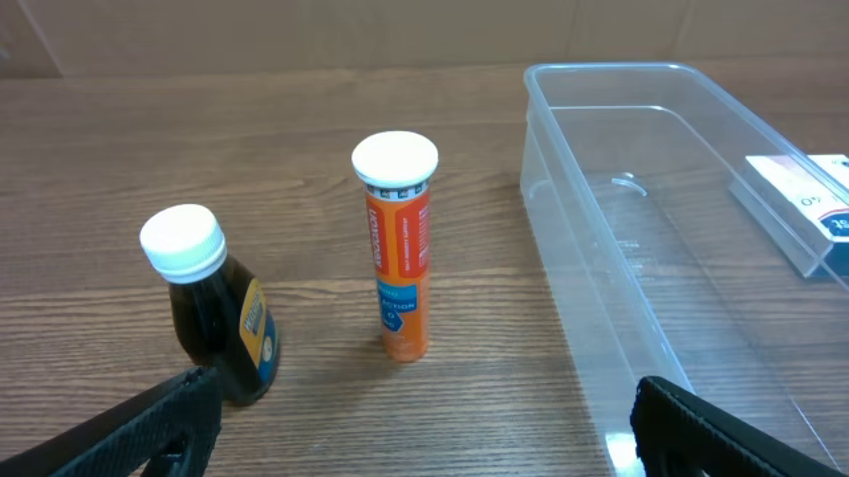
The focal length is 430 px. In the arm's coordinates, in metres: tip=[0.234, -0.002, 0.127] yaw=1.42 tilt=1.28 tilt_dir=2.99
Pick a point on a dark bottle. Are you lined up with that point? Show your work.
Dark bottle: pixel (226, 326)
Spot straight below the gripper: below the image
Gap right in the image: about -0.090 m
Gap up in the image: about 0.069 m
Image right, in the arm's axes = (cos(yaw), sin(yaw)) = (cos(1.42), sin(1.42)) = (0.150, 0.989)
Image up, in the arm's axes = (-sin(yaw), cos(yaw)) = (-0.989, 0.150)
Move = gap right * image right + gap up * image up = -0.090 * (0.150, 0.989) + 0.069 * (-0.989, 0.150) = (-0.082, -0.079) m
Goal = tip + move = (0.234, -0.002) + (-0.082, -0.079) = (0.152, -0.081) m
Distance to move = sqrt((-0.082)^2 + (-0.079)^2) = 0.114 m
Lined up (within 0.02 m)? 0.114 >= 0.02, so no
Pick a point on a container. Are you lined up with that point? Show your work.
Container: pixel (691, 309)
Spot straight below the gripper: below the image
Gap right in the image: about 0.176 m
Gap up in the image: about 0.129 m
Image right, in the arm's axes = (cos(yaw), sin(yaw)) = (cos(1.42), sin(1.42)) = (0.150, 0.989)
Image up, in the arm's axes = (-sin(yaw), cos(yaw)) = (-0.989, 0.150)
Move = gap right * image right + gap up * image up = 0.176 * (0.150, 0.989) + 0.129 * (-0.989, 0.150) = (-0.101, 0.193) m
Goal = tip + move = (0.234, -0.002) + (-0.101, 0.193) = (0.133, 0.191) m
Distance to move = sqrt((-0.101)^2 + 0.193^2) = 0.218 m
Lined up (within 0.02 m)? 0.218 >= 0.02, so no
